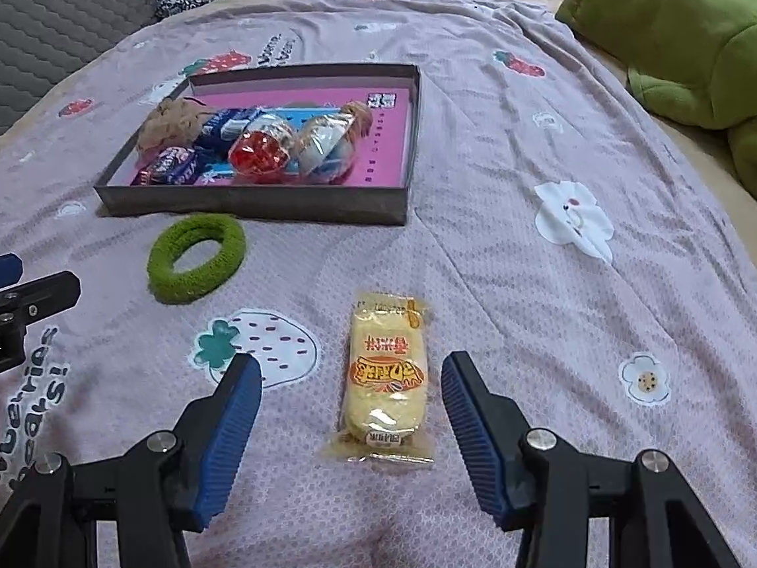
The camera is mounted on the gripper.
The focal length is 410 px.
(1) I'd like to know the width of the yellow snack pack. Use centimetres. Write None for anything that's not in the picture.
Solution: 4.0cm
